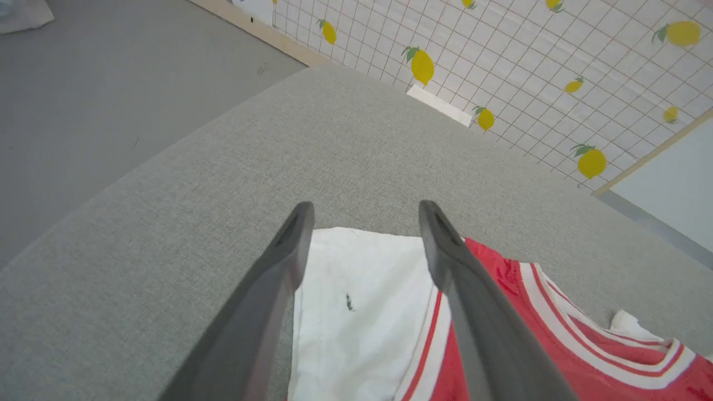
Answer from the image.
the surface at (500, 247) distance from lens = 10.4 in
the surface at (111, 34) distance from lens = 33.6 in
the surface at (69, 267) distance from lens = 7.0 in
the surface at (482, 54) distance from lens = 29.5 in
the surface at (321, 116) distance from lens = 12.8 in
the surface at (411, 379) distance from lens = 6.8 in
